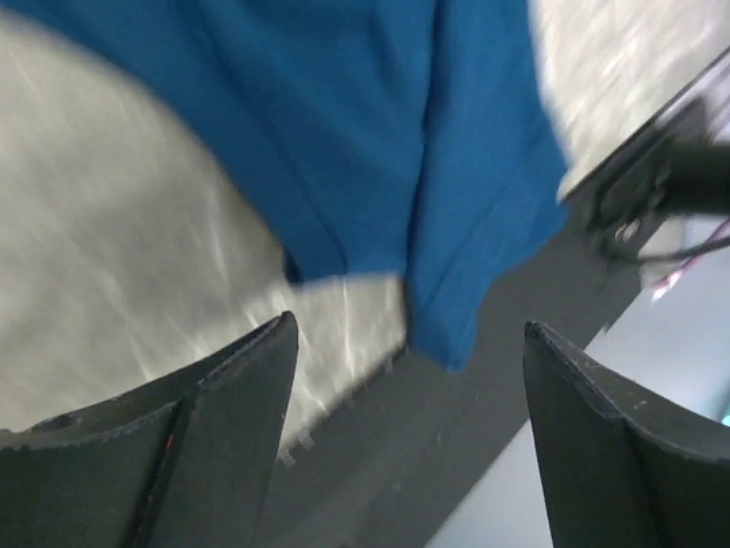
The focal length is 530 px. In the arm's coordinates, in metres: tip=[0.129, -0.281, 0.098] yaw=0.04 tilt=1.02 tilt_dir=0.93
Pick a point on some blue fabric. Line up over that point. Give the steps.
Blue fabric: at (355, 81)
Going straight down, the gripper lands at: (260, 286)
Gap right in the image: about 0.036 m
Gap up in the image: about 0.081 m
Image right, in the arm's axes = (cos(yaw), sin(yaw)) = (cos(0.04), sin(0.04)) = (0.999, 0.040)
Image up, in the arm's axes = (-sin(yaw), cos(yaw)) = (-0.040, 0.999)
Move = gap right * image right + gap up * image up = 0.036 * (0.999, 0.040) + 0.081 * (-0.040, 0.999) = (0.033, 0.082) m
Goal = tip + move = (0.129, -0.281) + (0.033, 0.082) = (0.162, -0.199) m
Distance to move = sqrt(0.033^2 + 0.082^2) = 0.088 m
Lined up before the move (within 0.02 m)? 0.088 >= 0.02, so no
